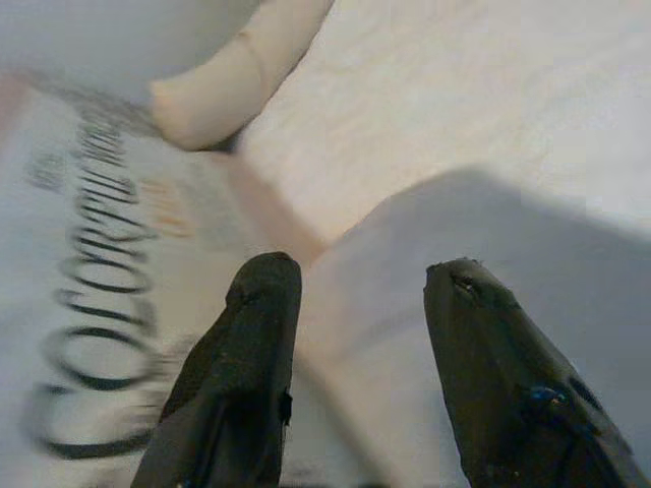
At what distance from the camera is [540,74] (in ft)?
1.57

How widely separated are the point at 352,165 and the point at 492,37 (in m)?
0.26

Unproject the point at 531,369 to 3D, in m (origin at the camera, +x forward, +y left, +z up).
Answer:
(0.064, -0.032, -0.019)

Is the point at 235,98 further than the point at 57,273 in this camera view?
Yes

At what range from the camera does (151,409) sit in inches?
8.91

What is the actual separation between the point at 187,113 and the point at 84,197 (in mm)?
515

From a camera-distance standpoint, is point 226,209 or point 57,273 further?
point 226,209

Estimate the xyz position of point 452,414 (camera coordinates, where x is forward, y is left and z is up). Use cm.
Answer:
(8.6, -2.6, -3.5)

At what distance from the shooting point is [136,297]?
1.007 ft

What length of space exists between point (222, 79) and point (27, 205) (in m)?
0.62

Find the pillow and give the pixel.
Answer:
(488, 254)

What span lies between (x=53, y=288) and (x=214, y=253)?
0.590 ft

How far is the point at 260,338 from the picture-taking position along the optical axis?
0.227ft

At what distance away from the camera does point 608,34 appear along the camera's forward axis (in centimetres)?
44.1

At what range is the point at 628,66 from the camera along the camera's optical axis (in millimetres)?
409

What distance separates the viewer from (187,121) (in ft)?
2.87

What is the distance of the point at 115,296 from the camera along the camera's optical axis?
297 mm

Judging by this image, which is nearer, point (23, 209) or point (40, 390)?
point (40, 390)
